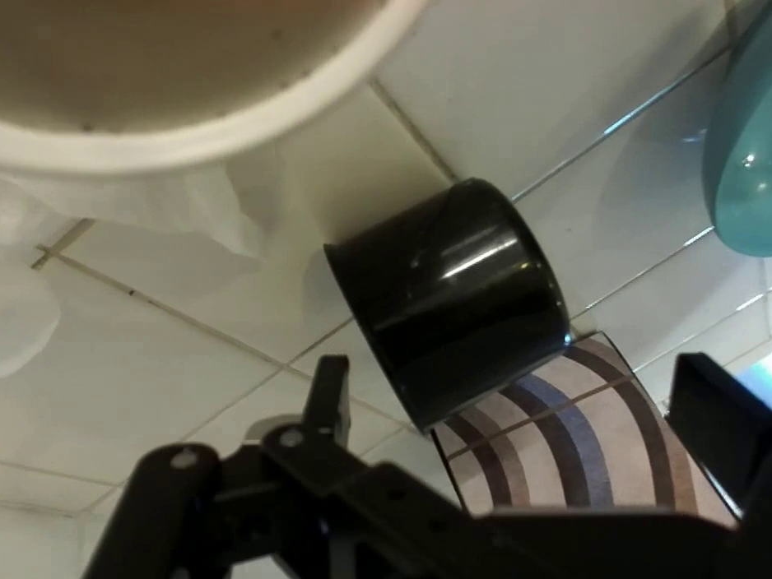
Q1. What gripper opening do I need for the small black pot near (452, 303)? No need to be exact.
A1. 0.06 m

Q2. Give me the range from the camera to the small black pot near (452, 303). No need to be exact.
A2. 0.18 m

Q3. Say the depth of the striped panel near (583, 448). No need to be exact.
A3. 0.31 m

